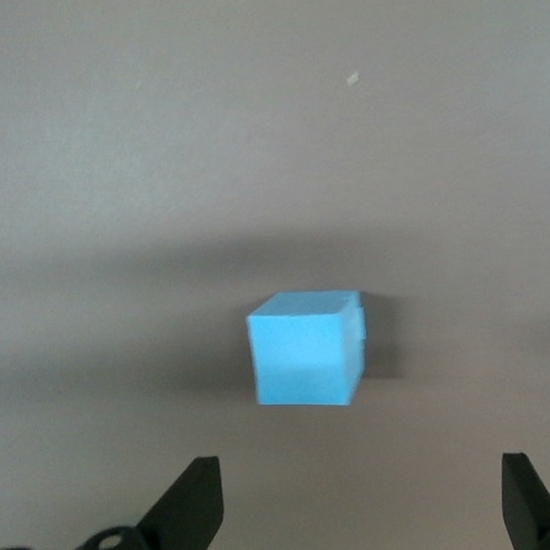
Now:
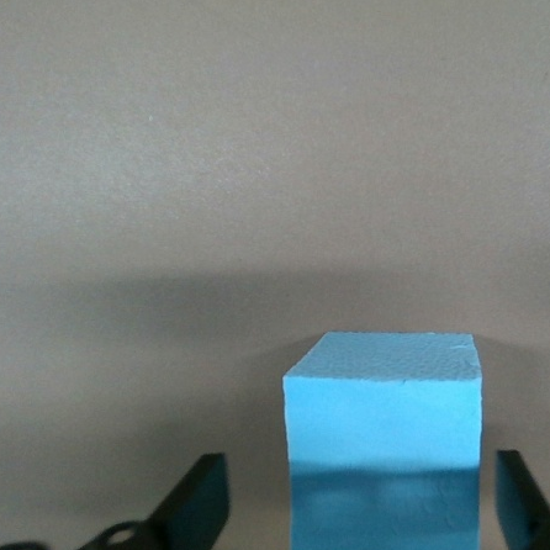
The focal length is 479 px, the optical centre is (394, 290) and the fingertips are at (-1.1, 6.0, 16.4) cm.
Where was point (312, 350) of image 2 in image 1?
[266, 303]
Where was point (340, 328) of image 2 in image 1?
[279, 289]
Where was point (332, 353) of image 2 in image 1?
[278, 303]
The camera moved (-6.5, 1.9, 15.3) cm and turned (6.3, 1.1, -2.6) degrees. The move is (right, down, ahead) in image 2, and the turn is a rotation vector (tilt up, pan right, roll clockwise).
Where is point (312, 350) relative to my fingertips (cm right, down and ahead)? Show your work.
In image 1: (266, 303)
Lens distortion: small
Without the rotation = (266, 303) rotated by (-6.3, -1.1, 2.6) degrees = (253, 350)
Shift in x = 253 - 312 = -59 px
Pixels from centre = 253 - 394 = -141 px
Depth = (focal length × move right - pixels from centre × move ahead) / shift = (479 × (-6.5) - (-141) × 15.3) / (-59) = (-3113.5 - (-2157.3)) / (-59) = -956.2 / (-59) = 16.2 cm
Right of the camera = (x - centre x) × depth / focal length = (312 - 394) × 16.2 / 479 = -2.8 cm
Down from the camera = (y - centre y) × depth / focal length = (350 - 290) × 16.2 / 479 = 2.0 cm
From the fingertips = (right, down, depth) - fingertips = (-2.8, 2.0, 16.2) - (-1.1, 6.0, 16.4) = (-1.7, -4.0, -0.2) cm
Is that point where the fingertips would close? no
